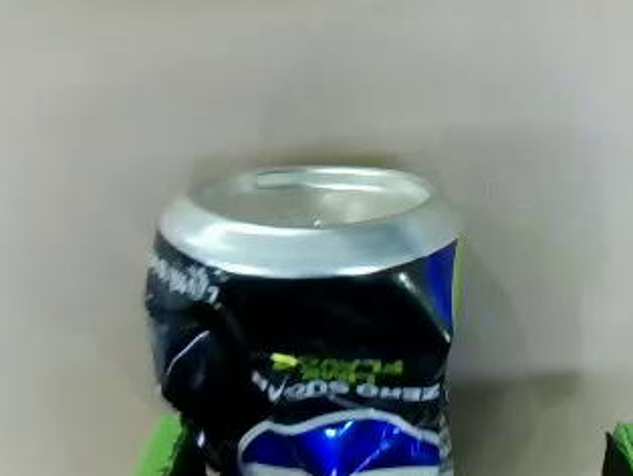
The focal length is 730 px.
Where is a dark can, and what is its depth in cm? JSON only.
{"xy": [303, 285], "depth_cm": 11.1}
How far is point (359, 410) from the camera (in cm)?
11.7
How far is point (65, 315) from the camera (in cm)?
15.2
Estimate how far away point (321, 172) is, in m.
0.132
